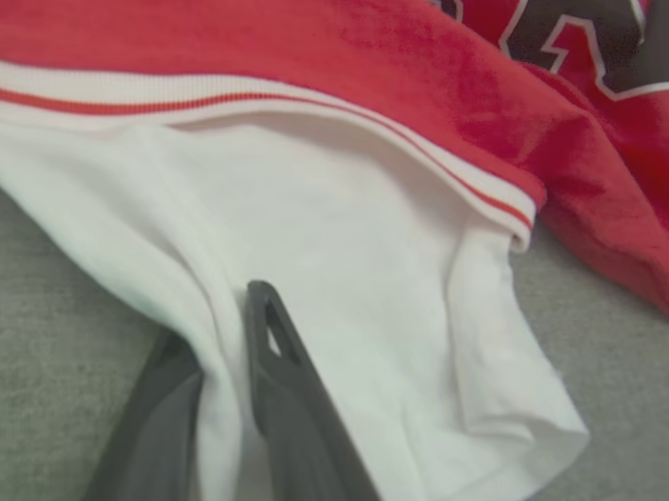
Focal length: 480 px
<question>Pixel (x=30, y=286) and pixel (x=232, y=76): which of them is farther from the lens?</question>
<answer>Pixel (x=232, y=76)</answer>
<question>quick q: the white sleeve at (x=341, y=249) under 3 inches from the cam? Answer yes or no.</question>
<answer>No</answer>
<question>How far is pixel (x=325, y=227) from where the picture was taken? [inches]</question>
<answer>4.4 inches</answer>
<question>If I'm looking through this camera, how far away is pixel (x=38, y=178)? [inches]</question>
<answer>3.4 inches</answer>
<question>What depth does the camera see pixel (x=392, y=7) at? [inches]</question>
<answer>5.7 inches</answer>
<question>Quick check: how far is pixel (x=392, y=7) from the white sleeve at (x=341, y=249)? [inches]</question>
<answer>3.2 inches</answer>
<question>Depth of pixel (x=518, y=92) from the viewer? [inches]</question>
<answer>5.5 inches</answer>
